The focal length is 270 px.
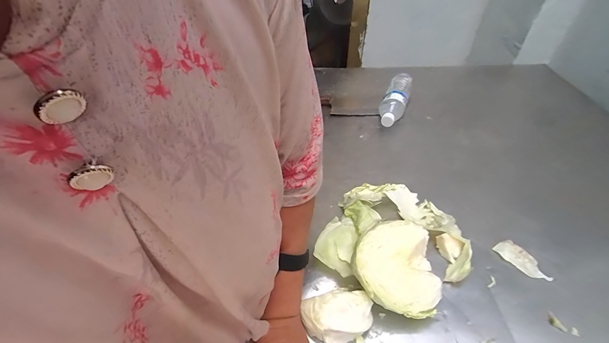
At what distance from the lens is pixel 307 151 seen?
0.323 metres

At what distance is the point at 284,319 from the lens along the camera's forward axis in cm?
34.6

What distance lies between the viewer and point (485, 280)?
429mm

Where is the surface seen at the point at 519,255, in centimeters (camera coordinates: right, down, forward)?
(35.6, 13.8, 44.9)

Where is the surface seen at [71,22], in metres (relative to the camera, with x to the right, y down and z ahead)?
(-0.084, -0.054, 0.098)

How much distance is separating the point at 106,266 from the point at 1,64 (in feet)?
0.269

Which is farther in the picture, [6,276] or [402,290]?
[402,290]

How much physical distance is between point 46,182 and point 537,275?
58.8 cm

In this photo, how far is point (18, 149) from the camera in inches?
3.56

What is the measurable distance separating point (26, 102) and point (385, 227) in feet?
1.250

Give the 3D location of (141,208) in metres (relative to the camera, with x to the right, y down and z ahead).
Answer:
(-0.075, 0.017, 0.126)

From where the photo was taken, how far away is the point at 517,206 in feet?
1.743

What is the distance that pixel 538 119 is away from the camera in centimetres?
73.1

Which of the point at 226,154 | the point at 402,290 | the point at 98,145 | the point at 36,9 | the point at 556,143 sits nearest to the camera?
the point at 36,9

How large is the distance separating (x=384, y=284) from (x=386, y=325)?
0.233ft

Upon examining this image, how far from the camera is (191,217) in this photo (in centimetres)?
14.2

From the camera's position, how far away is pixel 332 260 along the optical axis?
44.6 centimetres

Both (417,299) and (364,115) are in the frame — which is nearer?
(417,299)

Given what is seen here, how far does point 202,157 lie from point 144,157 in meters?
0.030

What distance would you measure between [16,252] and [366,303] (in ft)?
1.204

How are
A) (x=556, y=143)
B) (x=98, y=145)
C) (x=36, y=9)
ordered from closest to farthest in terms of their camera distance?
(x=36, y=9)
(x=98, y=145)
(x=556, y=143)

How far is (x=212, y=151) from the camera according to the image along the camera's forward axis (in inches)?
5.93

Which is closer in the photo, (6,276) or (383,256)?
(6,276)
